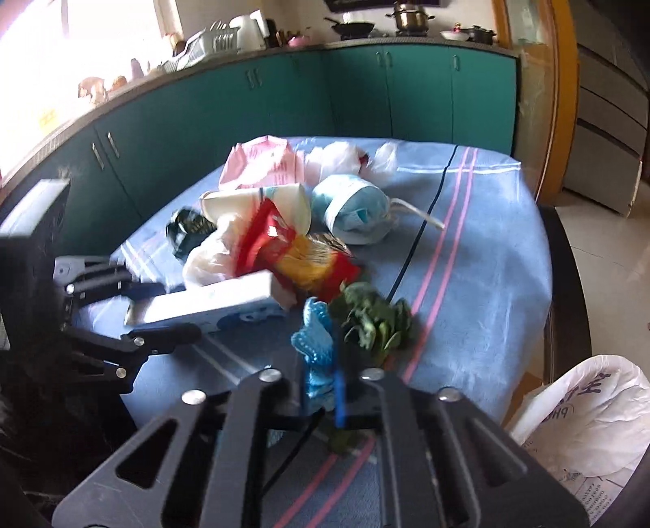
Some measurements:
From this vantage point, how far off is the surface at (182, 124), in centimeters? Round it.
Along the camera's viewing axis, the surface at (182, 124) is 71 centimeters out.

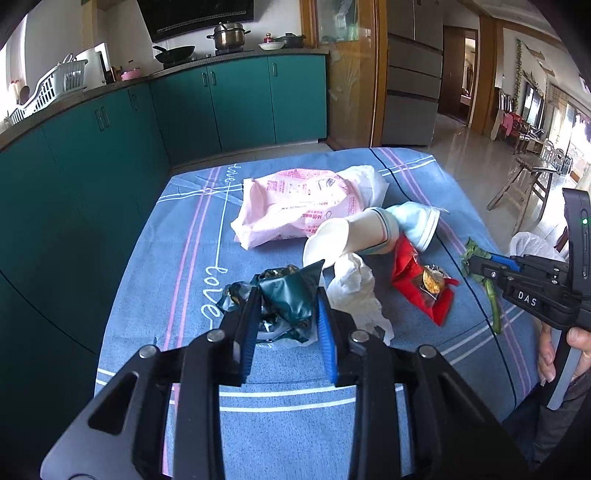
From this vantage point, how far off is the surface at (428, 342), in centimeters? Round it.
Along the camera's viewing axis, the surface at (428, 342) is 17 centimeters out.

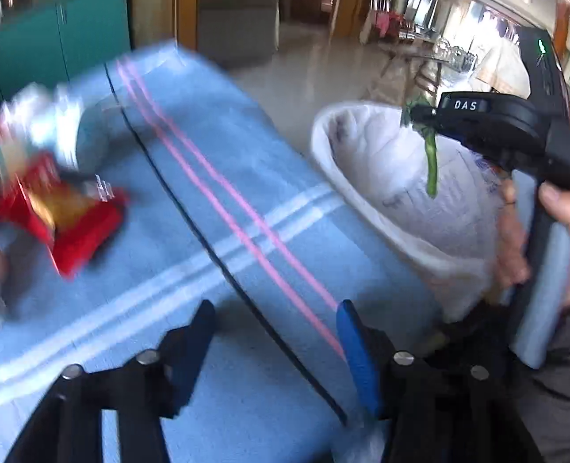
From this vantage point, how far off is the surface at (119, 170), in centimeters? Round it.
Along the camera's viewing axis, the surface at (119, 170) is 19 centimeters out.

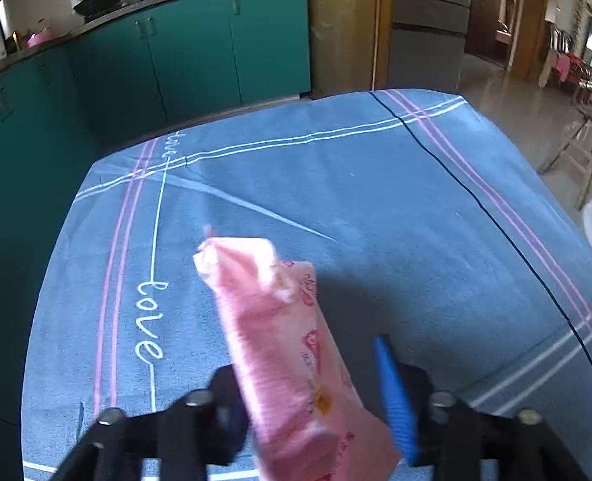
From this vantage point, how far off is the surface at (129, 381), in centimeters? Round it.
Along the camera's viewing axis, the surface at (129, 381) is 16 centimeters out.

